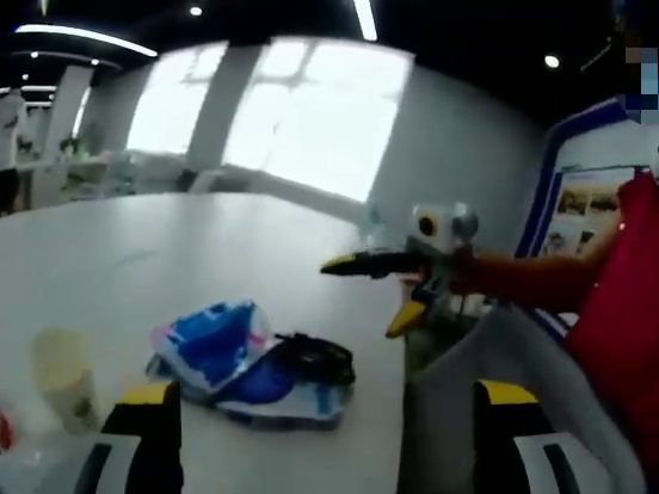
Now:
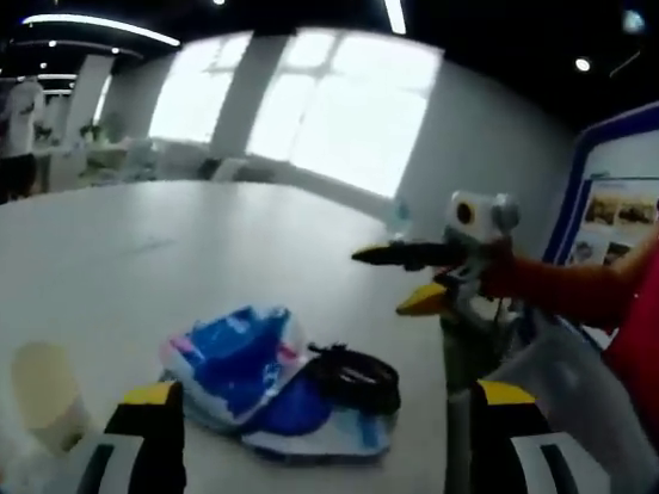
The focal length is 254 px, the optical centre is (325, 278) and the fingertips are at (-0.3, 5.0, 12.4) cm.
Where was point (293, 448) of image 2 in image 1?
[259, 411]
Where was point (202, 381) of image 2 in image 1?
[184, 357]
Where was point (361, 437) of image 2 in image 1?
[318, 404]
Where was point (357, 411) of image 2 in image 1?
[315, 383]
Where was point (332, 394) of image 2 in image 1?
[294, 370]
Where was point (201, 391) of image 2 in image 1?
[183, 366]
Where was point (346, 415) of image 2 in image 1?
[306, 387]
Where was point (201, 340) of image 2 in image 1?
[182, 328]
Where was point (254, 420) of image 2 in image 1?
[228, 389]
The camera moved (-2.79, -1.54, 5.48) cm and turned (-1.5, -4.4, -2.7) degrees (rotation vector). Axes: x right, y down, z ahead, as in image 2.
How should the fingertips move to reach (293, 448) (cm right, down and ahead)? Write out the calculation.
Match in image 1: (259, 411)
Lens distortion: too large to triangulate
Depth ~ 17.3 cm
Right of the camera ~ -2.7 cm
Down from the camera ~ 13.9 cm
From the fingertips = (right, down, depth) - fingertips = (-2.7, 13.9, 17.3) - (-0.3, 5.0, 12.4) = (-2.4, 8.9, 4.9) cm
If I closed now, would that point be between the fingertips? no
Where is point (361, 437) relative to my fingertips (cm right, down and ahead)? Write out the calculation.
Match in image 1: (318, 404)
Lens distortion: too large to triangulate
Depth ~ 20.1 cm
Right of the camera ~ 3.3 cm
Down from the camera ~ 14.7 cm
From the fingertips = (right, down, depth) - fingertips = (3.3, 14.7, 20.1) - (-0.3, 5.0, 12.4) = (3.6, 9.7, 7.7) cm
If I closed now, would that point be between the fingertips? no
